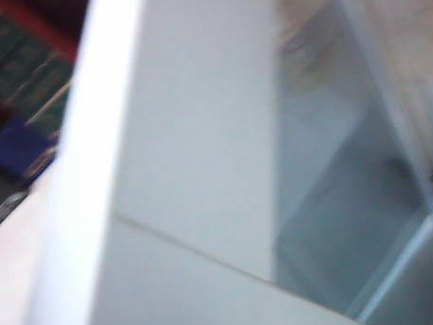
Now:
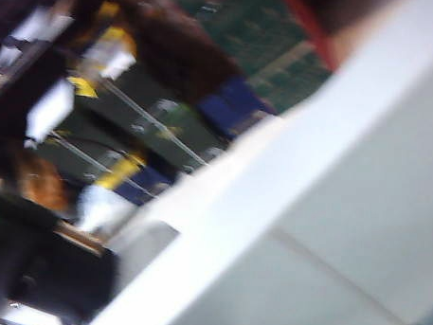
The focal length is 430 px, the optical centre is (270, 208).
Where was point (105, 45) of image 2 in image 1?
out of view
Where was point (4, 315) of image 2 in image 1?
out of view
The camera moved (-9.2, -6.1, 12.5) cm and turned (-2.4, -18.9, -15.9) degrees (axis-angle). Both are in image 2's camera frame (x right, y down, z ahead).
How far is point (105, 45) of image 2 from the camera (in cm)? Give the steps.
Match in image 1: out of view, so can't triangulate
Depth by eye ~ 112.5 cm
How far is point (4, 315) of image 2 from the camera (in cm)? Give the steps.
Match in image 1: out of view, so can't triangulate
Depth by eye ~ 29.1 cm
